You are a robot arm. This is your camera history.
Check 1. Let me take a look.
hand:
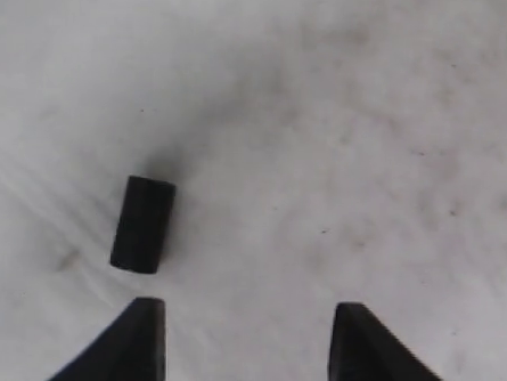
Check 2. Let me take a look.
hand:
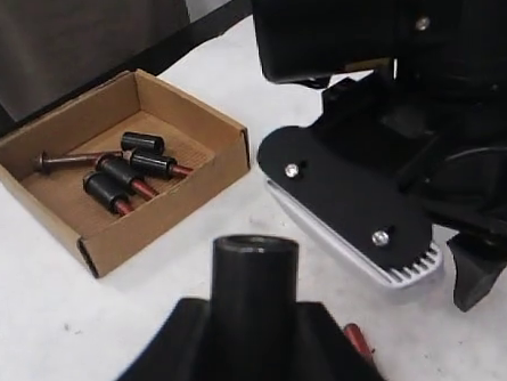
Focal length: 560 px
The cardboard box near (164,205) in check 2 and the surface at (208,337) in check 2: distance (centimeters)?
28.9 centimetres
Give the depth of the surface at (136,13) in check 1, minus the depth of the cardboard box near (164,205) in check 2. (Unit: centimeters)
-18.1 centimetres
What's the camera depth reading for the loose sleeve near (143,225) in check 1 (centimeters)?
19.6 centimetres
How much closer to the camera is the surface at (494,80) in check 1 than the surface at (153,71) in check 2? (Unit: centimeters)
36.9 centimetres
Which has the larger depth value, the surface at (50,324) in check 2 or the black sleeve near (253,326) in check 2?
the surface at (50,324) in check 2
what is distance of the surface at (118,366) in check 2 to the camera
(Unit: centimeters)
33.1 centimetres
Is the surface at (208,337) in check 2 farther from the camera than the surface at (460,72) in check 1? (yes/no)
no
